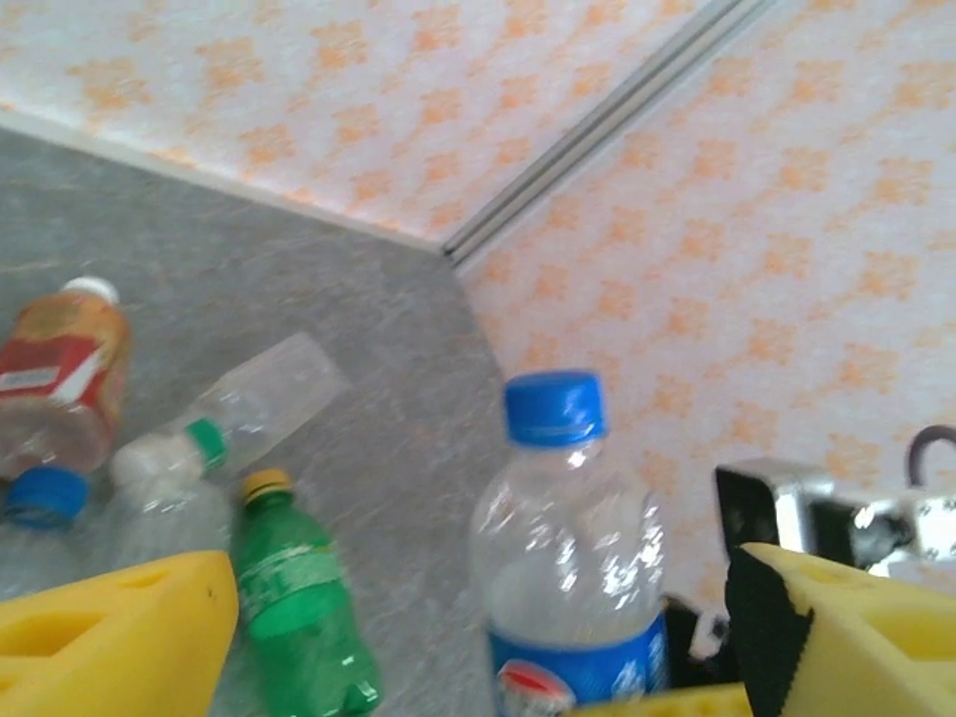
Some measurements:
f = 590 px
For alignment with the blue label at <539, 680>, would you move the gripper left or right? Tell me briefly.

Confirmed: right.

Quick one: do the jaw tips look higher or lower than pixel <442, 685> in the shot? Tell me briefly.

The jaw tips are higher in the shot.

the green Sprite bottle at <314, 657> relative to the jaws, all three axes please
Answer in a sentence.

The fingertips need to go 0.087 metres left, 0.209 metres down and 0.142 metres forward.

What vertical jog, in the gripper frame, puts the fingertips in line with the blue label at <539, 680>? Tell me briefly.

Looks like 0.083 metres down.

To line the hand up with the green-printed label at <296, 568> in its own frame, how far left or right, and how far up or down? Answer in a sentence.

To center the green-printed label at <296, 568> on the tool axis, the gripper moves 0.103 metres left and 0.181 metres down.

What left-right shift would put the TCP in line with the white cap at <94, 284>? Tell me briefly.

Best guess: 0.241 metres left.

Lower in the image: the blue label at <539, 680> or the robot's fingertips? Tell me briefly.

The blue label at <539, 680> is lower in the image.

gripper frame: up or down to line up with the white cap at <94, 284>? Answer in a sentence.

In the gripper's frame, the vertical direction toward the white cap at <94, 284> is down.

